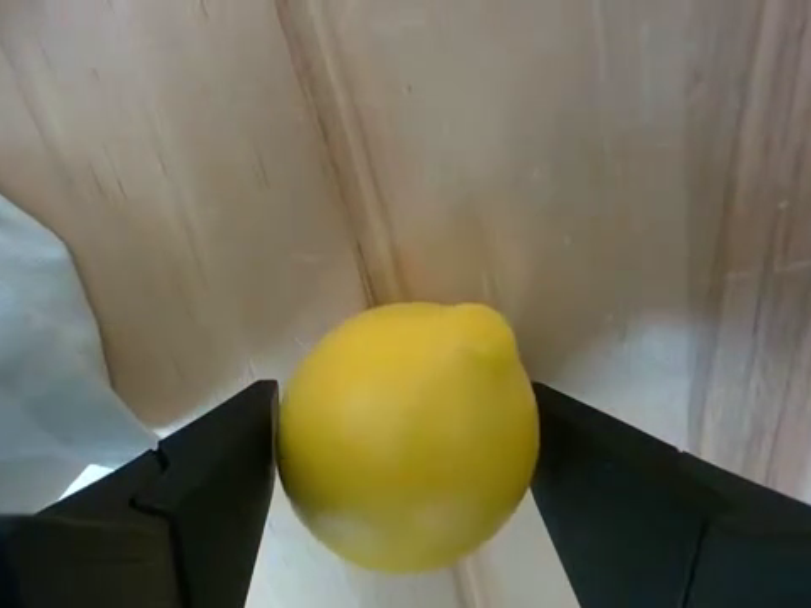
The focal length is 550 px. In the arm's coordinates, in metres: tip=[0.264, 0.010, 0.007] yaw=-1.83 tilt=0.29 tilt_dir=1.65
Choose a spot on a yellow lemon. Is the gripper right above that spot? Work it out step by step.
Yellow lemon: at (408, 429)
Where the gripper would land: (400, 404)
Error right in the image ≈ 0.006 m
Error up in the image ≈ 0.015 m, ignoring height (the point only appears below the landing spot because of the viewpoint)
Image right, in the arm's axes = (cos(yaw), sin(yaw)) = (cos(-1.83), sin(-1.83)) = (-0.256, -0.967)
Image up, in the arm's axes = (-sin(yaw), cos(yaw)) = (0.967, -0.256)
Move = error right × image right + error up × image up = 0.006 × (-0.256, -0.967) + 0.015 × (0.967, -0.256) = (0.013, -0.010) m
Goal = tip + move = (0.264, 0.010) + (0.013, -0.010) = (0.277, 0.000) m
Length of the move = √(0.013² + (-0.010)²) = 0.016 m
Lined up (within 0.02 m)? 0.016 < 0.02, so yes
